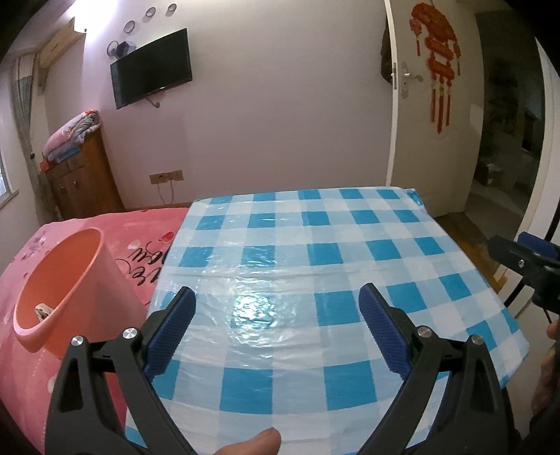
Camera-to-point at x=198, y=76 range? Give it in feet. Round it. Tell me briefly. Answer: Close to 4 feet.
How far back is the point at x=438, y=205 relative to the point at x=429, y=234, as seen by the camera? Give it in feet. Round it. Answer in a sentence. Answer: The gap is 3 feet.
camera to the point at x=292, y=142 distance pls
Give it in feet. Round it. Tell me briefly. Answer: Estimated at 5 feet.
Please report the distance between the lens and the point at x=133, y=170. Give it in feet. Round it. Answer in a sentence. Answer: I'd say 5 feet.
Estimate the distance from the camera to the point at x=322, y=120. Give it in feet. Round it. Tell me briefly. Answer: 4 feet or so.
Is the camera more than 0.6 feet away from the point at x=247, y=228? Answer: yes
